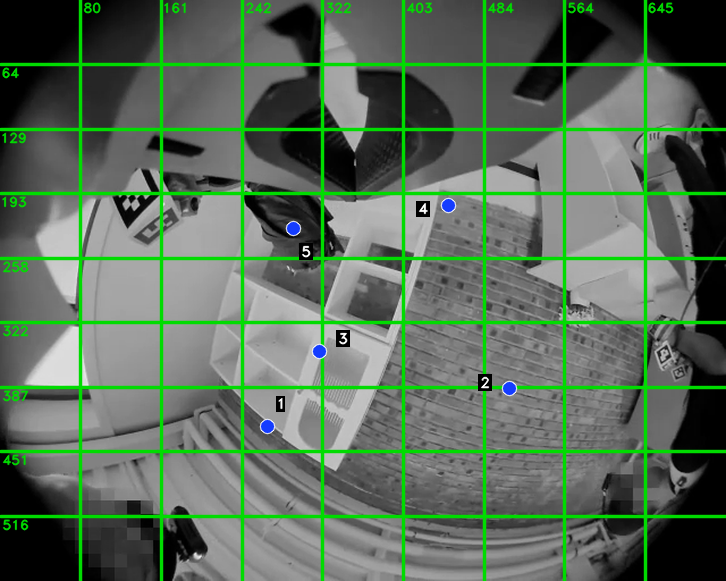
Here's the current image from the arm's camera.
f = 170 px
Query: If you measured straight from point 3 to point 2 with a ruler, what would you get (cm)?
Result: 95.3 centimeters
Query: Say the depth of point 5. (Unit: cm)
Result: 16.6 centimeters
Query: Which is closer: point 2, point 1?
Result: point 2
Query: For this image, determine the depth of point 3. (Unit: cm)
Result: 62.8 centimeters
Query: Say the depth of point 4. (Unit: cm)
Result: 85.9 centimeters
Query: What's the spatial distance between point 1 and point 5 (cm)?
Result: 150.5 centimeters
